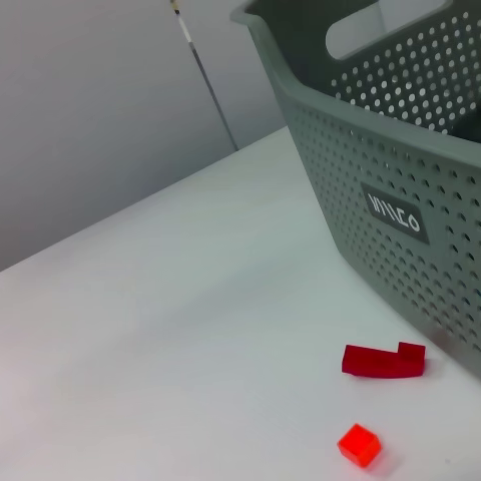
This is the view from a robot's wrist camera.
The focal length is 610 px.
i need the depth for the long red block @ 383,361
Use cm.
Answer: roughly 35.5cm
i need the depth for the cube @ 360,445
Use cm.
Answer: roughly 31.0cm
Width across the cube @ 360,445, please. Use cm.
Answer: roughly 1.9cm
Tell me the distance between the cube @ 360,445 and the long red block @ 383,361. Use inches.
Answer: roughly 2.3in
